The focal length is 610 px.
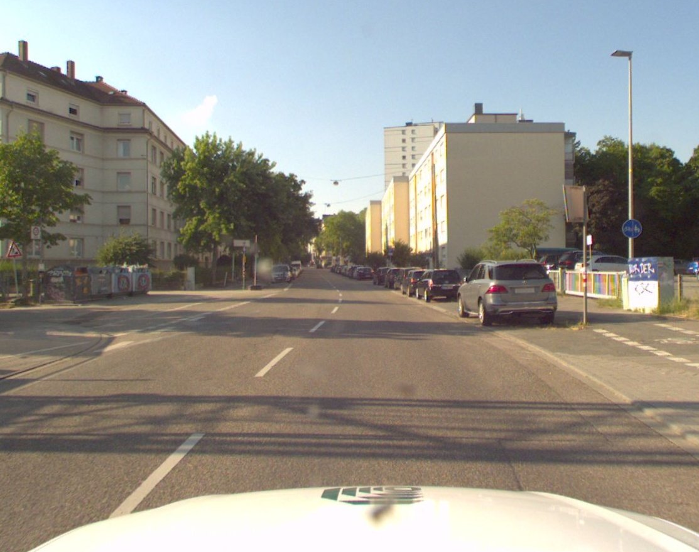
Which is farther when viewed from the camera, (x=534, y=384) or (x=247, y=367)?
(x=247, y=367)

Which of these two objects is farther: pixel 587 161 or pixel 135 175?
pixel 587 161

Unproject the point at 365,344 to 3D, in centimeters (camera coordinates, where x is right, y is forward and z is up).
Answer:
(35, 1226, -135)

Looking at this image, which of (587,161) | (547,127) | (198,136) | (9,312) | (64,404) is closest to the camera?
(64,404)

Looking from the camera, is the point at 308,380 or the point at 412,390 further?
the point at 308,380

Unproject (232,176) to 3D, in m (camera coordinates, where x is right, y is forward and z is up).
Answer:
(-8.02, 41.91, 6.74)

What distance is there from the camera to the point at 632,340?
12342 millimetres

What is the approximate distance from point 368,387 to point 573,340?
6.78 metres

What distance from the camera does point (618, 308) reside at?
19922mm

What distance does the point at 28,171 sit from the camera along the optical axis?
91.2 ft

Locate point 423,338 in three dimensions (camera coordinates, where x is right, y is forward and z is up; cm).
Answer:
(164, 1336, -135)

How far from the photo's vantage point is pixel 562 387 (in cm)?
766

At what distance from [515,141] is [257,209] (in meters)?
31.1

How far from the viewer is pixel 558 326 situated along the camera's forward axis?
1579 cm

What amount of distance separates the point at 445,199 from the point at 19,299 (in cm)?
4326

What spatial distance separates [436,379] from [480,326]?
339 inches

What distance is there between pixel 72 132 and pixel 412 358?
50.0 meters

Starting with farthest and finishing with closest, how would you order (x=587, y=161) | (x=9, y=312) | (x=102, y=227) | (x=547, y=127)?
(x=587, y=161) → (x=547, y=127) → (x=102, y=227) → (x=9, y=312)

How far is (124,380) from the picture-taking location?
8631 millimetres

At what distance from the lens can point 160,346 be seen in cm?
1234

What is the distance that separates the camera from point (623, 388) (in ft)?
24.5

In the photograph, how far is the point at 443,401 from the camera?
690 centimetres

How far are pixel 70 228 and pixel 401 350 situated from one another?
155 ft
